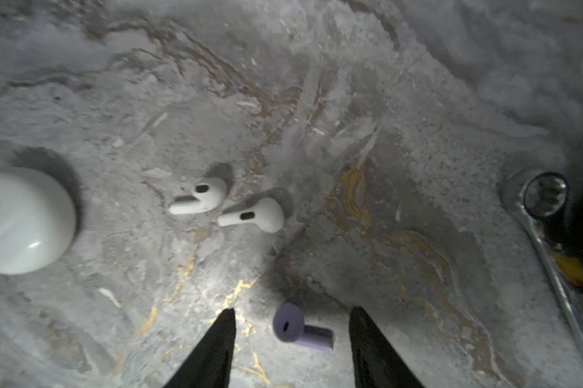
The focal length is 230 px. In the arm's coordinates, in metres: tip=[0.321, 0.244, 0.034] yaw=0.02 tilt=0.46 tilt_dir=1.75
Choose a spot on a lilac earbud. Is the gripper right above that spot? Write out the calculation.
Lilac earbud: at (301, 329)
Where the gripper would land: (293, 294)
Error right in the picture ≈ 0.005 m
Error up in the picture ≈ -0.012 m
Picture right, in the arm's axes = (cos(yaw), sin(yaw)) = (cos(0.02), sin(0.02)) = (1.000, 0.020)
Picture up, in the arm's axes = (-sin(yaw), cos(yaw)) = (-0.020, 1.000)
Move = error right × picture right + error up × picture up = 0.005 × (1.000, 0.020) + (-0.012) × (-0.020, 1.000) = (0.005, -0.012) m
New position = tip + move = (0.321, 0.244) + (0.005, -0.012) = (0.326, 0.232) m
Length of the move = √(0.005² + (-0.012)²) = 0.013 m
Lined up (within 0.02 m)? 0.013 < 0.02, so yes
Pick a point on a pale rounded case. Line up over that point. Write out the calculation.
Pale rounded case: at (24, 220)
Where the gripper would land: (293, 294)
Error right in the picture ≈ -0.123 m
Error up in the picture ≈ 0.038 m
Picture right, in the arm's axes = (cos(yaw), sin(yaw)) = (cos(0.02), sin(0.02)) = (1.000, 0.020)
Picture up, in the arm's axes = (-sin(yaw), cos(yaw)) = (-0.020, 1.000)
Move = error right × picture right + error up × picture up = -0.123 × (1.000, 0.020) + 0.038 × (-0.020, 1.000) = (-0.124, 0.036) m
New position = tip + move = (0.321, 0.244) + (-0.124, 0.036) = (0.197, 0.280) m
Length of the move = √((-0.124)² + 0.036²) = 0.129 m
Lined up before moving (within 0.02 m)? 0.129 ≥ 0.02, so no
